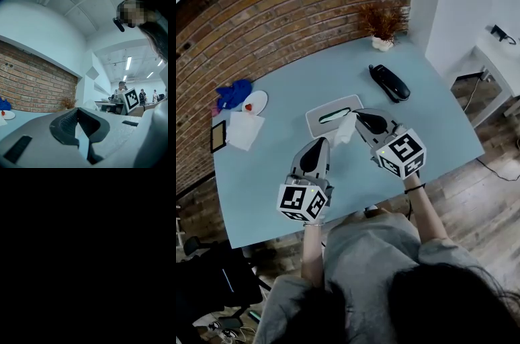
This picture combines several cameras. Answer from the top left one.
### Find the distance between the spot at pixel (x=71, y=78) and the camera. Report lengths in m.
0.915 meters.

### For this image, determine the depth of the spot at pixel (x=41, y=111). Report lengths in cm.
43.1 centimeters.

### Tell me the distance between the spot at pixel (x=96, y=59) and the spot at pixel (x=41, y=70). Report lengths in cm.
125.2 centimeters.

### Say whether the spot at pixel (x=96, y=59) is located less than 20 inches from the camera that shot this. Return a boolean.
False

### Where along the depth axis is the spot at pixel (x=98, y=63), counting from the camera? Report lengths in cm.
127.8 centimeters.

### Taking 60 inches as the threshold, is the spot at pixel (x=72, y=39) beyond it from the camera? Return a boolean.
False

